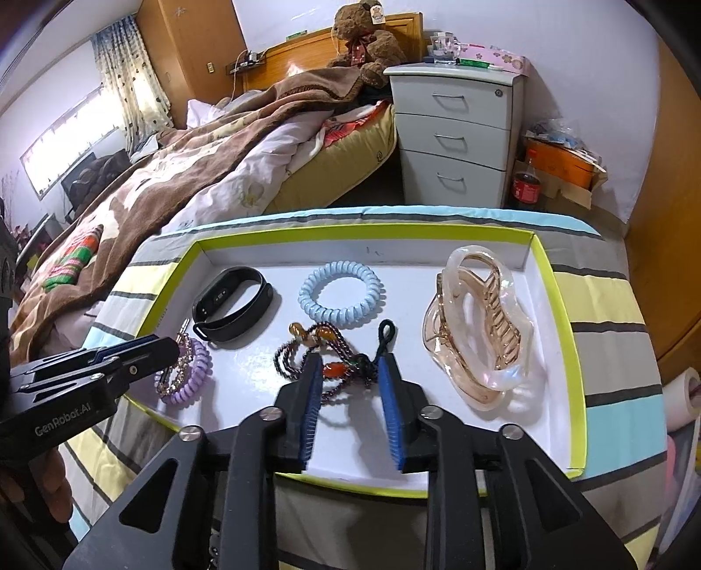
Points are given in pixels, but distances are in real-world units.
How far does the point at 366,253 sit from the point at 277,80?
1.892m

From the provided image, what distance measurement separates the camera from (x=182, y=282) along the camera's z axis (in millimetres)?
205

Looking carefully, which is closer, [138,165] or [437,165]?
[437,165]

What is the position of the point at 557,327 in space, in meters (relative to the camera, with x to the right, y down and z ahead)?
(0.116, 0.018, 0.116)

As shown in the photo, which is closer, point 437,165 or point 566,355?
point 566,355

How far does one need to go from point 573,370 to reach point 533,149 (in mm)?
1011

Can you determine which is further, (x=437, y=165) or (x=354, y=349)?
(x=437, y=165)

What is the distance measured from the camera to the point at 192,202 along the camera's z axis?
1.557 feet

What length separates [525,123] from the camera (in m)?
0.773

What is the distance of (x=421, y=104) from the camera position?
0.669 metres

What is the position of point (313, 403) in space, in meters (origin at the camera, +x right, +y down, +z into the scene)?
(-0.013, 0.039, 0.091)

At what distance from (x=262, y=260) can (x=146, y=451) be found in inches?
7.33

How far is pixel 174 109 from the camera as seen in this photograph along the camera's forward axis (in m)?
1.593

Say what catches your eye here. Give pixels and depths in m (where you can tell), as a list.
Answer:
- purple coil hair tie (193,386)
- black fitness band (219,298)
- light blue coil hair tie (338,318)
- orange box (561,162): 0.658 m
- cola bottle (526,189): 0.729 m
- dark beaded bracelet (333,371)

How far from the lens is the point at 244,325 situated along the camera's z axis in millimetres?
176

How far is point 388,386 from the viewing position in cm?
9.5

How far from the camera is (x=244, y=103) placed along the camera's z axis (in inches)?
37.67

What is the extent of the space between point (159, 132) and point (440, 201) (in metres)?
2.409
